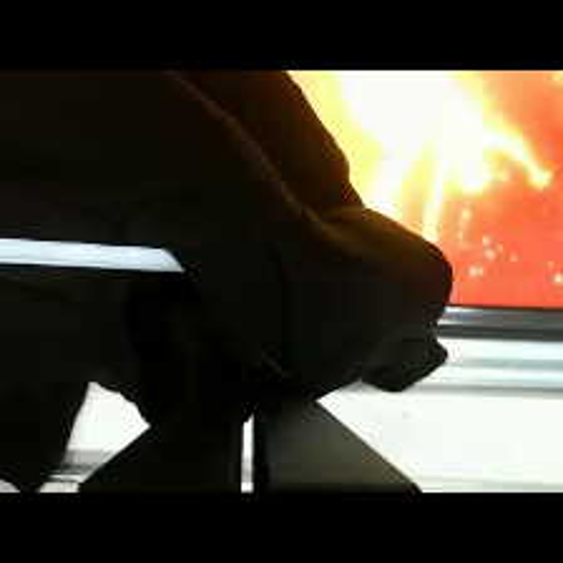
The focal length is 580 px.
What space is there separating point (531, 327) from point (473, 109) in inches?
6.74

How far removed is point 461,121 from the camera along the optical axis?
1.321 ft

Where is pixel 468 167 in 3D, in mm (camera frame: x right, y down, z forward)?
(160, -103, 411)

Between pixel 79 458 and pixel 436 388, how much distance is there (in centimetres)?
30.3

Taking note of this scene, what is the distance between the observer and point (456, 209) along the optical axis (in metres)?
0.420

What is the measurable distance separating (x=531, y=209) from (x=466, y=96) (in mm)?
95

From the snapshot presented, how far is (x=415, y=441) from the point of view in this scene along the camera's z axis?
472mm

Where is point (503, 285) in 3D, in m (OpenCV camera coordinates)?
(0.196, -0.020, 0.435)

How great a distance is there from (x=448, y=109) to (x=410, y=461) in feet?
0.902

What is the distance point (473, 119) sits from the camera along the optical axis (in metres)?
0.402

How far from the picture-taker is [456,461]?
1.556 feet

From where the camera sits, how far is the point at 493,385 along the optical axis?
0.458 meters

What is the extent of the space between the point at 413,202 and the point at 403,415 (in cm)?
17.2

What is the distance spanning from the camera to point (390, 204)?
0.419 m

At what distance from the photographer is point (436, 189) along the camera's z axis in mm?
416

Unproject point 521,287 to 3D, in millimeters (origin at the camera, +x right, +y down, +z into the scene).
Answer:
(209, -18, 435)

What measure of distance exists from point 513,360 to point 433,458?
4.02 inches

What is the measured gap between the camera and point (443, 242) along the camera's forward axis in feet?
1.401
